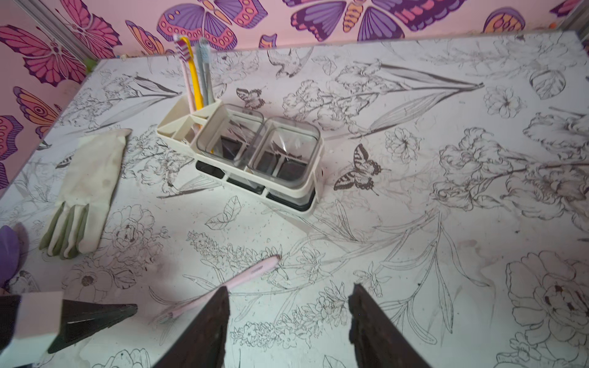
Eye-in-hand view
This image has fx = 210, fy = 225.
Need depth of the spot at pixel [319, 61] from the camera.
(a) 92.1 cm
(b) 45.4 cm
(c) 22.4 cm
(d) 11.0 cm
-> (b)
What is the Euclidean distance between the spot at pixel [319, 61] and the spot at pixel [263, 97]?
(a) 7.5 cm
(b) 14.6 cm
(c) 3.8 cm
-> (b)
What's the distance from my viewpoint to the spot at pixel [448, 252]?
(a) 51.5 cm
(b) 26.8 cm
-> (b)
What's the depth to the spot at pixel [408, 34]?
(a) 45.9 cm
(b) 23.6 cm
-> (a)
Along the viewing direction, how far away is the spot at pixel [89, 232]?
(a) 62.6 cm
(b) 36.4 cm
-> (b)
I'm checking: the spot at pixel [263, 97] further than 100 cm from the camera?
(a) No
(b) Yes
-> (a)
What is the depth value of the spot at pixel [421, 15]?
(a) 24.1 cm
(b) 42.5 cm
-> (b)
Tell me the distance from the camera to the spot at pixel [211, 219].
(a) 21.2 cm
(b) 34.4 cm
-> (b)
